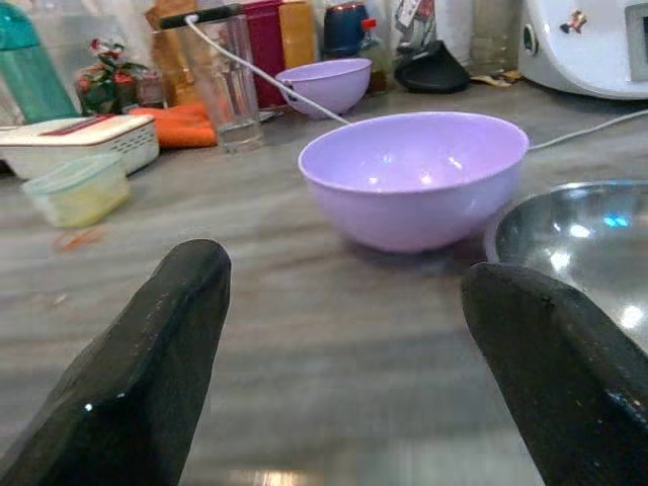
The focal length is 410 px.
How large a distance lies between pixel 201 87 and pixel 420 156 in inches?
11.97

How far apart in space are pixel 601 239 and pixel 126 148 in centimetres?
48.1

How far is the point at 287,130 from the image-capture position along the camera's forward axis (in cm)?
57.1

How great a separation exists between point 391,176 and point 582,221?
131 millimetres

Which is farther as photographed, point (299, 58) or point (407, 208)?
point (299, 58)

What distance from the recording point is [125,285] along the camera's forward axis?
288mm

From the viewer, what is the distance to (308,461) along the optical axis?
15.8 cm

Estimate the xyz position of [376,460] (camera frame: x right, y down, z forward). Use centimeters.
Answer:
(1.8, 8.3, 15.5)

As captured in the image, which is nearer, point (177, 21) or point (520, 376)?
point (520, 376)

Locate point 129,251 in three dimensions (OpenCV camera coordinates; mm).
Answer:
(-161, 8, 332)

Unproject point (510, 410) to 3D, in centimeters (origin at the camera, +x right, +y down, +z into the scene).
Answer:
(3.8, 3.5, 8.4)

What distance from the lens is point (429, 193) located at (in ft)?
0.674

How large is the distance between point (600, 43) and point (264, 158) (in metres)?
0.382

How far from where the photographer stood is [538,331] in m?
0.074

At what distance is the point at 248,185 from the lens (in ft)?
1.360

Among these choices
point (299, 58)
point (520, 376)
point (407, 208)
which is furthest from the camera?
point (299, 58)

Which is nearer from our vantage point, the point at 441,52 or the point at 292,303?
the point at 292,303

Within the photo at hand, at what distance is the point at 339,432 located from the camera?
0.166m

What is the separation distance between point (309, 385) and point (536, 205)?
0.543 feet

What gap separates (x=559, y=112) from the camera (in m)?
0.465

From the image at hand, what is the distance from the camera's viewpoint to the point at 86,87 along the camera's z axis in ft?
2.144

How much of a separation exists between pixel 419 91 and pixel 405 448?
0.589m

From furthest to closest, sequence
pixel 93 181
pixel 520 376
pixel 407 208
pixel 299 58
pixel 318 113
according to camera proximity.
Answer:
pixel 299 58, pixel 318 113, pixel 93 181, pixel 407 208, pixel 520 376
